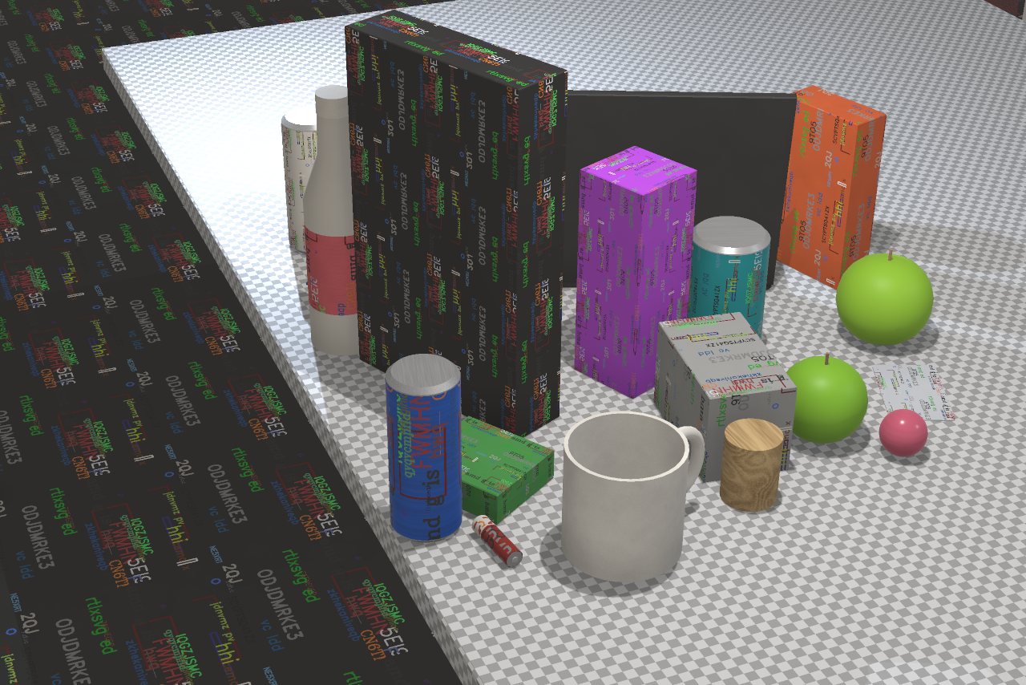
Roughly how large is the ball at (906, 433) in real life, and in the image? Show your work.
Real size: about 3.7 cm
Edge pixels: (881, 421), (924, 443)
Apparent size = sqrt((924 - 881)^2 + (443 - 421)^2) = 48 px
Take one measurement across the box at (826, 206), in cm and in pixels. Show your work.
Real size: about 17.3 cm
Edge pixels: (817, 280), (840, 96)
Apparent size = sqrt((840 - 817)^2 + (280 - 96)^2) = 185 px
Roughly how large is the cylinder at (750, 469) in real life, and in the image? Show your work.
Real size: about 7.0 cm
Edge pixels: (747, 511), (755, 418)
Apparent size = sqrt((755 - 747)^2 + (511 - 418)^2) = 93 px
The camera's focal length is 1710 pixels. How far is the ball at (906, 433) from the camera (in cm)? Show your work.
Distance = focal length * real size / apparent size = 1710 * 3.7 / 48 = 131.8 cm
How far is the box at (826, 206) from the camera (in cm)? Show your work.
Distance = focal length * real size / apparent size = 1710 * 17.3 / 185 = 159.9 cm
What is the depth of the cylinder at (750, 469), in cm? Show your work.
Distance = focal length * real size / apparent size = 1710 * 7.0 / 93 = 128.7 cm
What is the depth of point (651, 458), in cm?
125.3
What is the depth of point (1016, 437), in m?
1.37
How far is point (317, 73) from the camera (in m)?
2.03
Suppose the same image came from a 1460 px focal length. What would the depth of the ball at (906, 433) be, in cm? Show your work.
Distance = focal length * real size / apparent size = 1460 * 3.7 / 48 = 112.5 cm
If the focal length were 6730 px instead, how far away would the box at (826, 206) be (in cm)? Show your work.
Distance = focal length * real size / apparent size = 6730 * 17.3 / 185 = 629.3 cm
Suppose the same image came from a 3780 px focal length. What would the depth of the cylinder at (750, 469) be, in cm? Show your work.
Distance = focal length * real size / apparent size = 3780 * 7.0 / 93 = 284.5 cm
